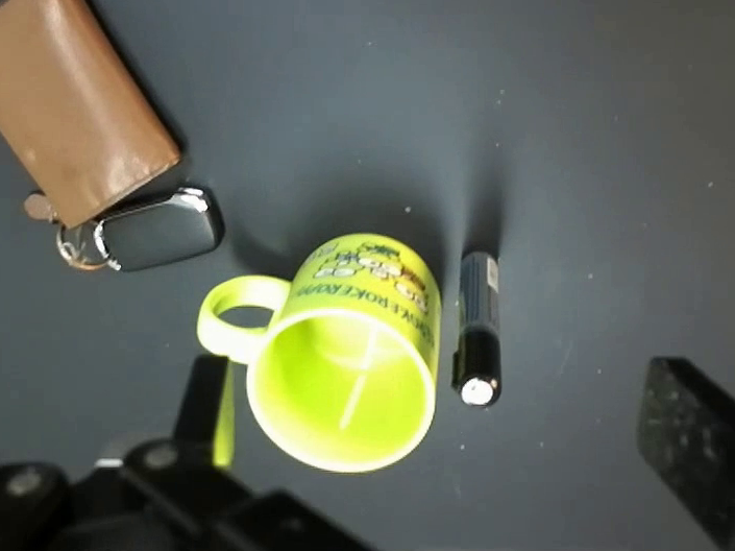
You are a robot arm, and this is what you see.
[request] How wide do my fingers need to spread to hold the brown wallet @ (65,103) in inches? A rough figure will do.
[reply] 3
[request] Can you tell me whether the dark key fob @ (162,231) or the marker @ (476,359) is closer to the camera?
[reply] marker
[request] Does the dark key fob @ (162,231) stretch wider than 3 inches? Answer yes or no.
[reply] no
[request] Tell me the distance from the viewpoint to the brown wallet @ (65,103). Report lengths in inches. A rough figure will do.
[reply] 15
